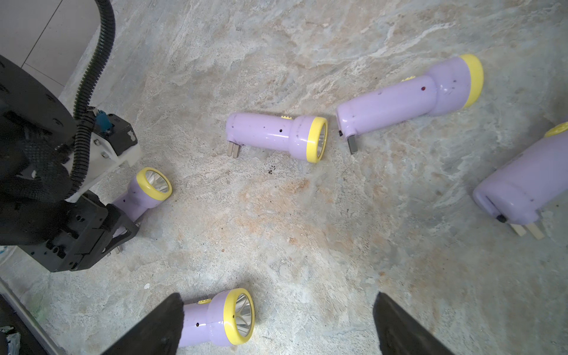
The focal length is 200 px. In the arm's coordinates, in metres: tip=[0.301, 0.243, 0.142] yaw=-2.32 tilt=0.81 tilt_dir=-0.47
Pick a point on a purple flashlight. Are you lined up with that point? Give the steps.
Purple flashlight: pixel (446, 90)
Where the gripper would land if it went straight down: (309, 276)
Gap right in the image: about 0.137 m
Gap up in the image: about 0.156 m
Image right, in the arm's axes = (cos(yaw), sin(yaw)) = (cos(-2.32), sin(-2.32)) = (-0.681, -0.732)
Image up, in the arm's axes = (-sin(yaw), cos(yaw)) = (0.732, -0.681)
Move = gap right * image right + gap up * image up = 0.137 * (-0.681, -0.732) + 0.156 * (0.732, -0.681) = (0.021, -0.207) m
Target = tip + move = (0.301, 0.243) + (0.021, -0.207) = (0.322, 0.036) m
Distance to move = sqrt(0.021^2 + (-0.207)^2) = 0.208 m
Lined up (within 0.02 m)? 0.208 >= 0.02, so no
